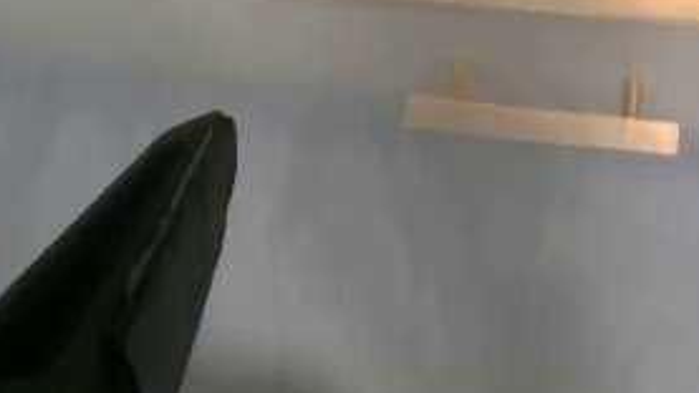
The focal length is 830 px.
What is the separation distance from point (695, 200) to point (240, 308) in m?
0.35

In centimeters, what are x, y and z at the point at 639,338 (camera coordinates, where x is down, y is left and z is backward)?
(10.5, -21.0, -58.0)

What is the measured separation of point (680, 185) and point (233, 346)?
36.0cm

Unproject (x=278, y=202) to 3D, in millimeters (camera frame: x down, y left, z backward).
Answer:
(5, 52, -667)

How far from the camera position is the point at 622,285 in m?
0.59

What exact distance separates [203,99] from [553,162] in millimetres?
292

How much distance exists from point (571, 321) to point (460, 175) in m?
0.14

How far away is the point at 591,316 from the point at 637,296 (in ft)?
0.12

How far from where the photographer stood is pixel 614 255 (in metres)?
0.59

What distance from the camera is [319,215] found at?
657 mm

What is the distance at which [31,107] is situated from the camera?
732mm

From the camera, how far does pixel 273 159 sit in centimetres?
67.2

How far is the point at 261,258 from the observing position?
2.186 ft

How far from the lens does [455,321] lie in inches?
24.32

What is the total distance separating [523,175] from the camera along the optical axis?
616mm

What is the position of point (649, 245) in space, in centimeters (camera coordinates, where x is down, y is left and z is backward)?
(3.7, -22.0, -58.5)

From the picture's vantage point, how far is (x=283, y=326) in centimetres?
65.5
